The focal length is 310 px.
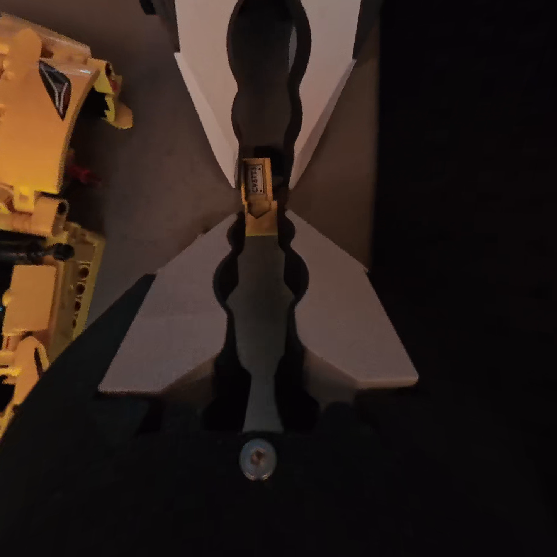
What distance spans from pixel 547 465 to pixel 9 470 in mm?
194

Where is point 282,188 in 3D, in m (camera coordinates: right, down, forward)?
(0.001, -0.049, 0.162)

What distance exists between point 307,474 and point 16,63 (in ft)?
0.57

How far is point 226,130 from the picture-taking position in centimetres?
12.7

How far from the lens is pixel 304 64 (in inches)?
4.67

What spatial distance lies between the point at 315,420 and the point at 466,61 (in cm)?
19.9

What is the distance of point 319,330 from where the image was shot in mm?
79

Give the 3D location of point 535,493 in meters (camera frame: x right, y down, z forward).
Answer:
(0.041, 0.034, 0.056)

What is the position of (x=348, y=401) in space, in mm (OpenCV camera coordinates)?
(14, 25, 69)

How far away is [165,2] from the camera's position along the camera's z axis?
0.10 meters

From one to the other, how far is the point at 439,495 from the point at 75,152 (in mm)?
192

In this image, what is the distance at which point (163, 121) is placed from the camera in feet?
0.52

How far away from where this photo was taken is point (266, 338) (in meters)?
0.16

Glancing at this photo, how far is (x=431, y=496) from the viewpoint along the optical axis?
0.05 meters

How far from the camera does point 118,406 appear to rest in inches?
2.47

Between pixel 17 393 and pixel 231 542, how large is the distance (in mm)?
105

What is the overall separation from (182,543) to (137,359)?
36 millimetres

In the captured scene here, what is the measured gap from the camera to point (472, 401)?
6.7cm
